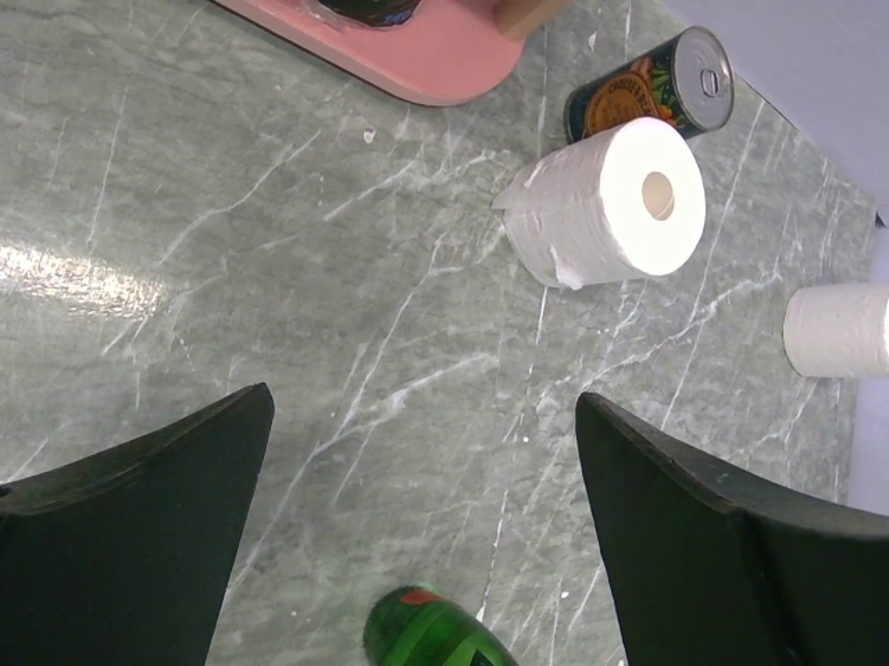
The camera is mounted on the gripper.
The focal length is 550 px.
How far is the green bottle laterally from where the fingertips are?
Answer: Estimate: 1.1cm left.
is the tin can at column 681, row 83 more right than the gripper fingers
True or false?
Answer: True.
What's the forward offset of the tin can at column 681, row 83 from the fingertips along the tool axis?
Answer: I'd say 29.8cm.
